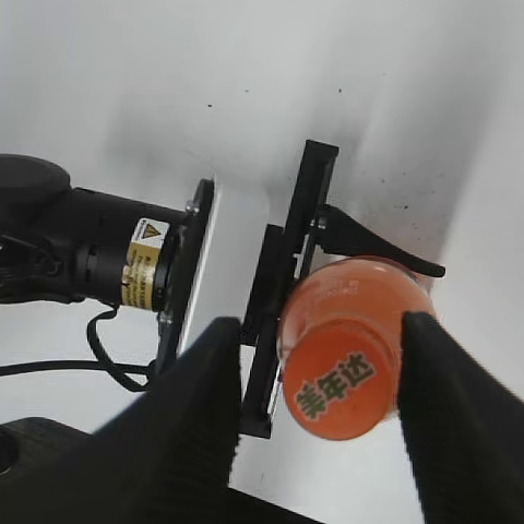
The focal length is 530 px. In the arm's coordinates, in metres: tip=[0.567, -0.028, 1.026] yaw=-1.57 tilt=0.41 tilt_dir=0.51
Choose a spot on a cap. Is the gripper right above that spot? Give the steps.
Cap: at (337, 391)
Where the gripper would land: (332, 339)
Gap right in the picture ≈ 0.001 m
Gap up in the picture ≈ -0.012 m
Picture right, in the arm's axes = (cos(yaw), sin(yaw)) = (cos(-1.57), sin(-1.57)) = (0.001, -1.000)
Picture up, in the arm's axes = (-sin(yaw), cos(yaw)) = (1.000, 0.001)
Move = gap right × picture right + gap up × picture up = 0.001 × (0.001, -1.000) + (-0.012) × (1.000, 0.001) = (-0.012, -0.001) m
Target = tip + move = (0.567, -0.028) + (-0.012, -0.001) = (0.555, -0.029) m
Distance to move = √((-0.012)² + (-0.001)²) = 0.012 m
Lined up (within 0.02 m)? 0.012 < 0.02, so yes
